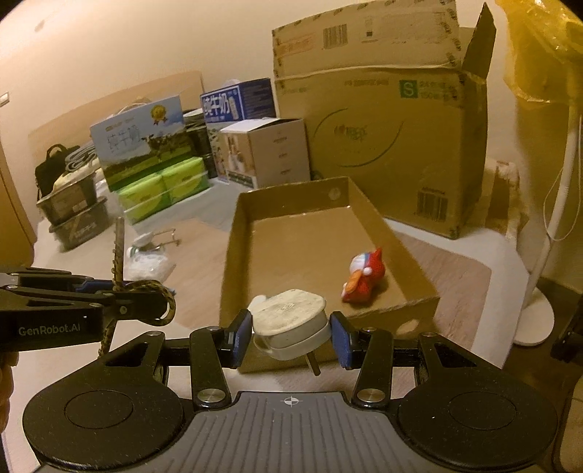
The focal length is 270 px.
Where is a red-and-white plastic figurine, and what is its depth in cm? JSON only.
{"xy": [367, 268], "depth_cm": 30.7}
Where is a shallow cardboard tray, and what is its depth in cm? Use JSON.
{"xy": [294, 235], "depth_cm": 47.7}
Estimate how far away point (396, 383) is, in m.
0.220
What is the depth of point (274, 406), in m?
0.055
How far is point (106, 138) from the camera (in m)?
0.555
